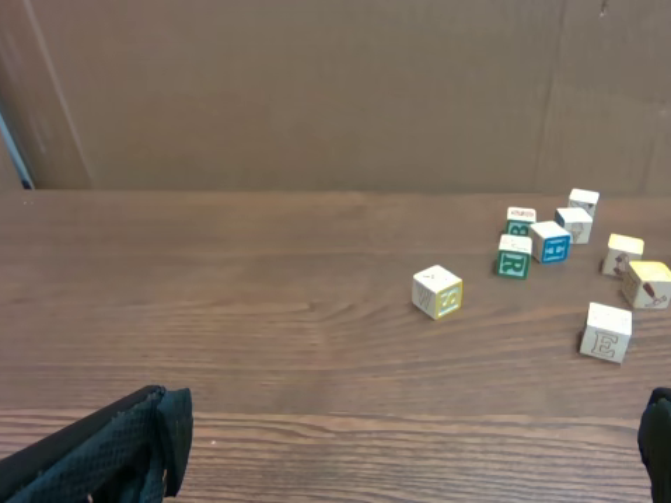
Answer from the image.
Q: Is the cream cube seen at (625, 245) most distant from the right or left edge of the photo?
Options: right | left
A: left
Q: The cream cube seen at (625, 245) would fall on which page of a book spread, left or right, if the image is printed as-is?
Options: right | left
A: right
